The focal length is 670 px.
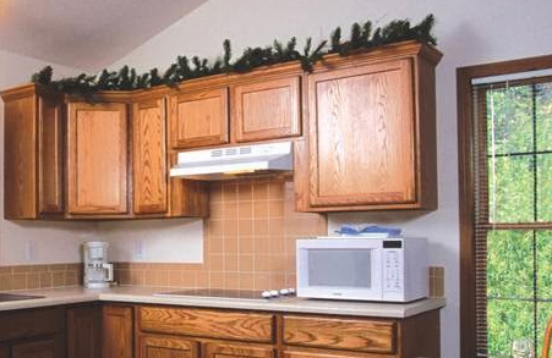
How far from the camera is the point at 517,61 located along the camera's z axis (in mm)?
3369

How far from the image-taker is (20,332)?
3249mm

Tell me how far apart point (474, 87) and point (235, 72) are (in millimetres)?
1237

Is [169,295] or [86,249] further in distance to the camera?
[86,249]

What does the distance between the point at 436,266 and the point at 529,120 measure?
0.83 m

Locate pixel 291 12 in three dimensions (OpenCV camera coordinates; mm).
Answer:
(86, -969, 4013)

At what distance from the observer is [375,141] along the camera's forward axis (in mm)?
3304

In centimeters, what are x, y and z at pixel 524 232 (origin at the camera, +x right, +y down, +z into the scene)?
(119, 26, 335)

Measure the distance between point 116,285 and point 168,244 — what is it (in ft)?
1.56

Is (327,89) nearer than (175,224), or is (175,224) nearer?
(327,89)

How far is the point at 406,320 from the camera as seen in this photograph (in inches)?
117

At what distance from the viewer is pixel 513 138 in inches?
134

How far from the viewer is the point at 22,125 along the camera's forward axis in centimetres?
394

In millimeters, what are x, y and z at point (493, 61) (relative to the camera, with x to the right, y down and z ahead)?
(1052, -566, 3426)

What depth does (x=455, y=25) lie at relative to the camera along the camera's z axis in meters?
3.54

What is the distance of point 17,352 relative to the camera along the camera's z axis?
323 centimetres

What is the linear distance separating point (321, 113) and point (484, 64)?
82 cm

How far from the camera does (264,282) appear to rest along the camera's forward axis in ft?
12.9

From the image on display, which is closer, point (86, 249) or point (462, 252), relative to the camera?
point (462, 252)

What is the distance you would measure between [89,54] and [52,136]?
752mm

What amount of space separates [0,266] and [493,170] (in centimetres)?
284
